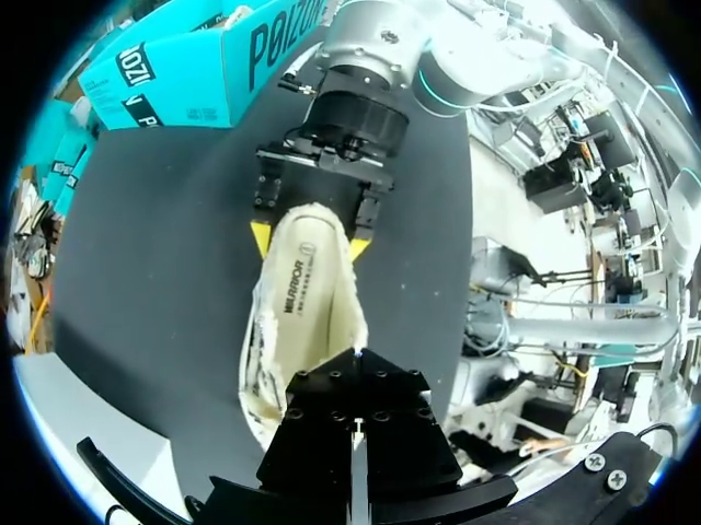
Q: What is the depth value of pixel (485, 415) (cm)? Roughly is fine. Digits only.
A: 114
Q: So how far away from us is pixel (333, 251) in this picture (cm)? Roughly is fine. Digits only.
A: 22
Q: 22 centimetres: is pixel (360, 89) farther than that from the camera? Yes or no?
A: No
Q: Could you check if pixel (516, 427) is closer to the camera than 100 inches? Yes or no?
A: Yes
